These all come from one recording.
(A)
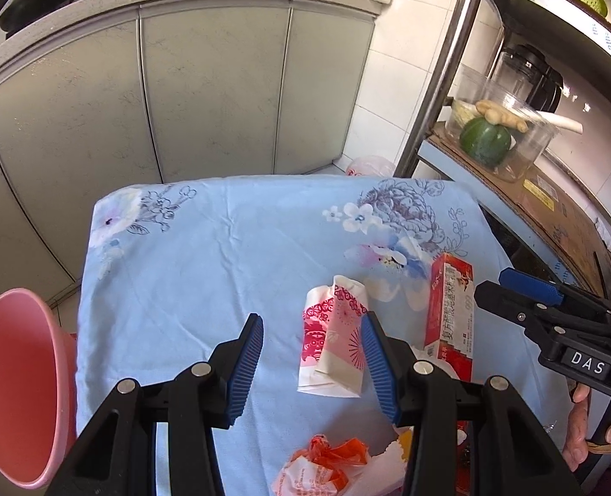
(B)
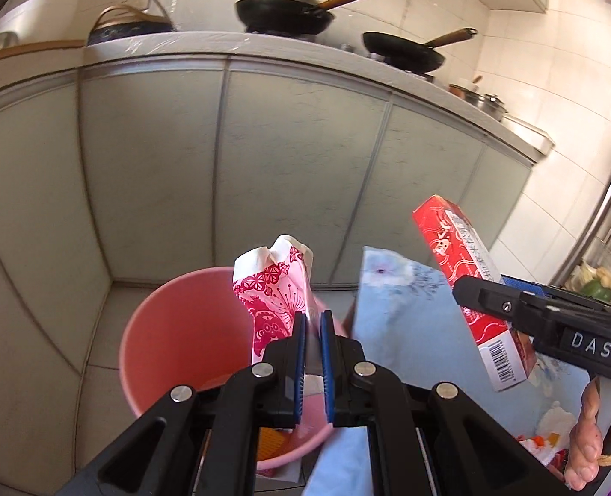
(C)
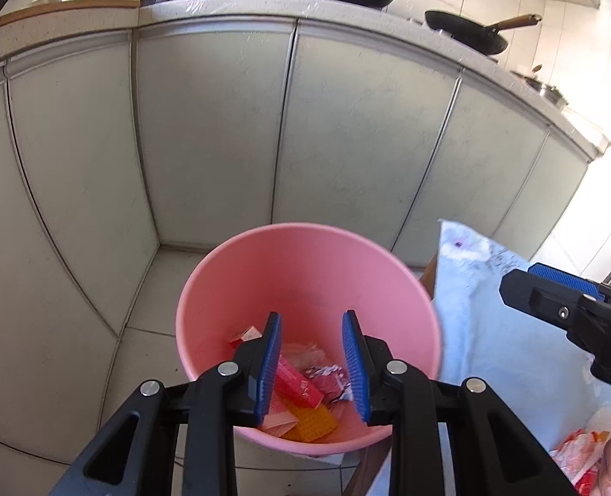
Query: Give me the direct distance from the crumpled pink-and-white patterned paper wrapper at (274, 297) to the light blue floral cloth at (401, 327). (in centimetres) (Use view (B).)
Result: 21.5 cm
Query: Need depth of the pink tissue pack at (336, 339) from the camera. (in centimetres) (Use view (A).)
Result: 16.9 cm
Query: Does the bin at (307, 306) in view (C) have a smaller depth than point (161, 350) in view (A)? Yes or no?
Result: no
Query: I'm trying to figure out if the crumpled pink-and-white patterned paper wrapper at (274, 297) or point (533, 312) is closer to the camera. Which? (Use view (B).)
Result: point (533, 312)
